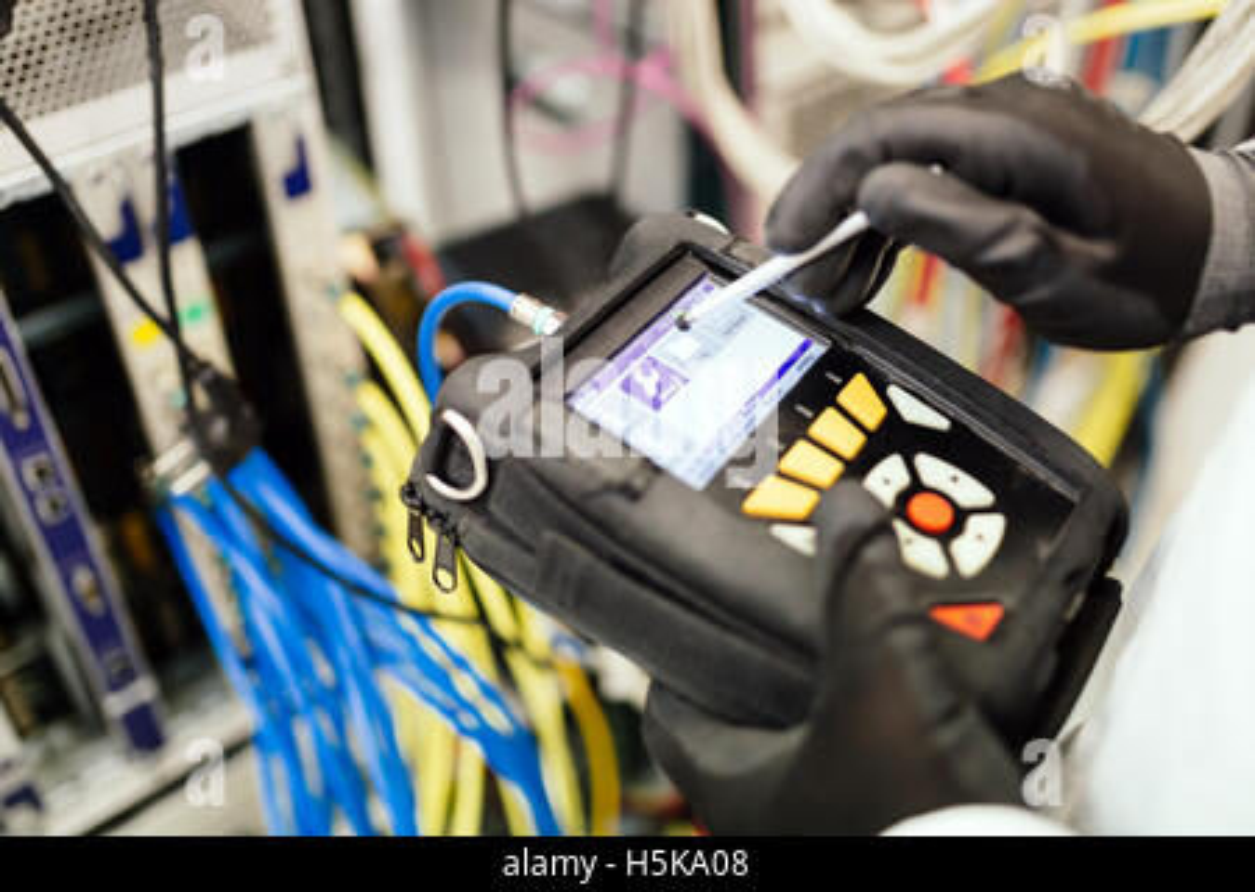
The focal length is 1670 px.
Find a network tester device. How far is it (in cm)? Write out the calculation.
Pixel: (759, 542)
Edges: (436, 408), (1116, 586)
Size in pixels = √((1116 - 436)² + (586 - 408)²) = 703 px
True size ≈ 24.1 cm
Distance = focal length · true size / size in pixels = 1670 · 24.1 / 703 = 57.3 cm
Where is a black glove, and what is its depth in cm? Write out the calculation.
Pixel: (1013, 204)
Edges: (801, 171), (1208, 238)
Size in pixels = √((1208 - 801)² + (238 - 171)²) = 412 px
True size ≈ 13.8 cm
Distance = focal length · true size / size in pixels = 1670 · 13.8 / 412 = 55.9 cm
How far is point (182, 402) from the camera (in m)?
0.752
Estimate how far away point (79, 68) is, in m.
0.653
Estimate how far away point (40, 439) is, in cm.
71.2
